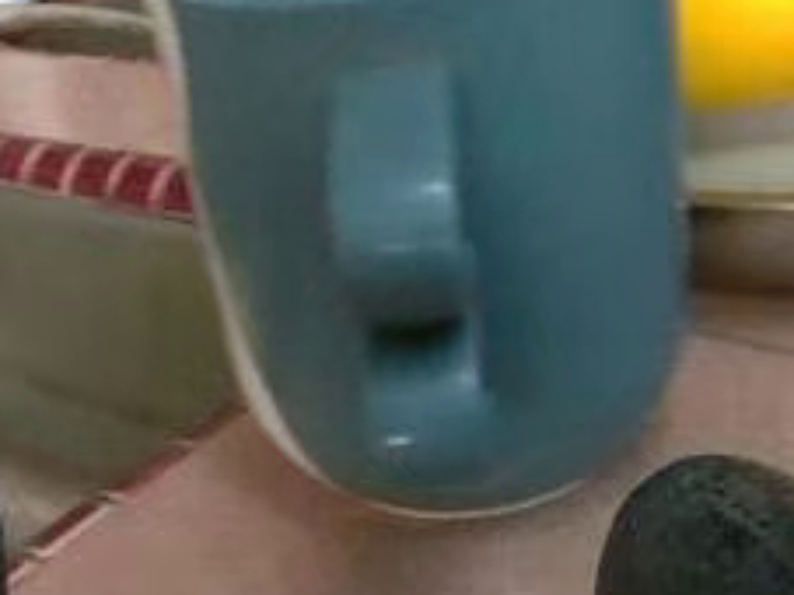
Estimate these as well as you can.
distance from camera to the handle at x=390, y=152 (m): 0.18
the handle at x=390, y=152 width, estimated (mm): 16
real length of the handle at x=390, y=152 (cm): 5
